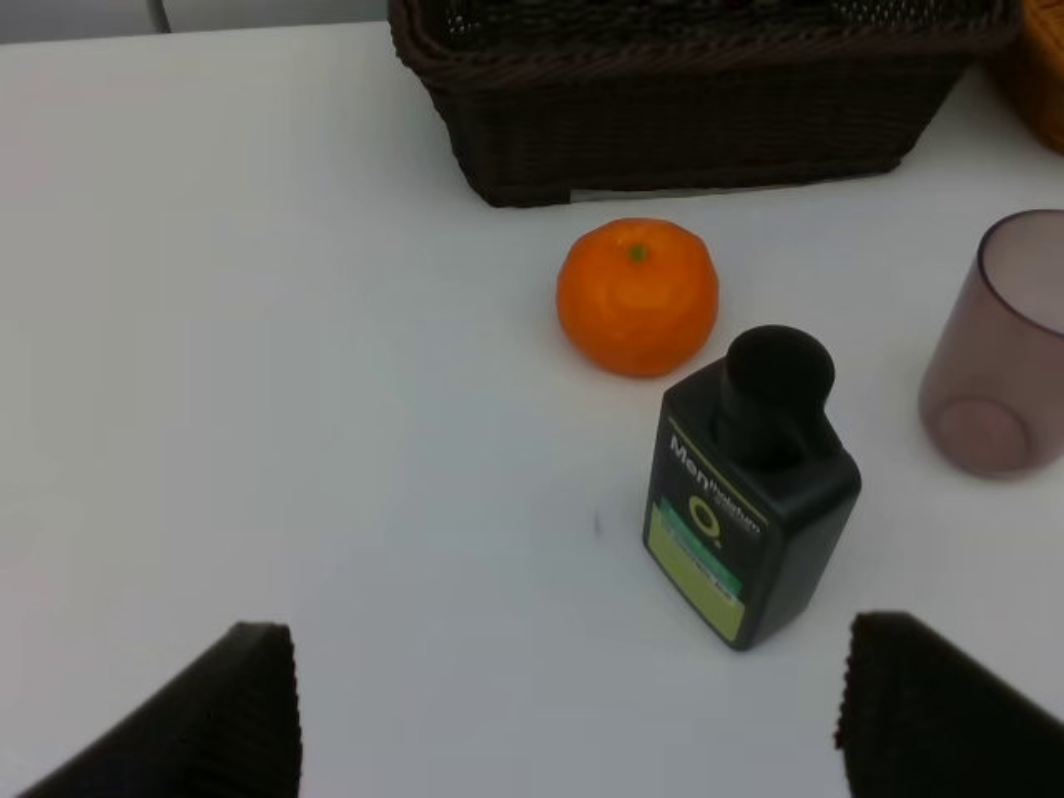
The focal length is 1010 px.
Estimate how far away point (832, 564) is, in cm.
41.0
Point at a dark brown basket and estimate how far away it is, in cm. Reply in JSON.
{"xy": [562, 98], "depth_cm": 47.2}
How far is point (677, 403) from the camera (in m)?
0.338
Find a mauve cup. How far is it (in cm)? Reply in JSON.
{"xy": [991, 394], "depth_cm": 39.1}
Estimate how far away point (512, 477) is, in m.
0.433
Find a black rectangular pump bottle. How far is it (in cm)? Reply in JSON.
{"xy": [755, 481], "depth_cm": 31.5}
